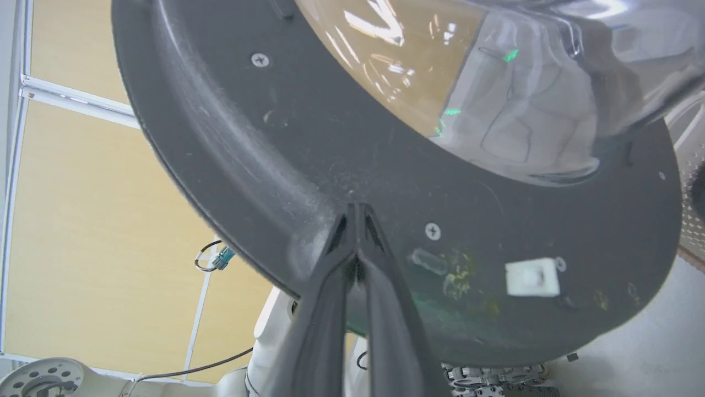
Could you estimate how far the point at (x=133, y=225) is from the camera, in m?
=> 0.789 m
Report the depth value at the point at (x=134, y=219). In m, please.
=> 0.787 m
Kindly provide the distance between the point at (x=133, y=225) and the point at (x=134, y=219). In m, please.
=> 0.020 m
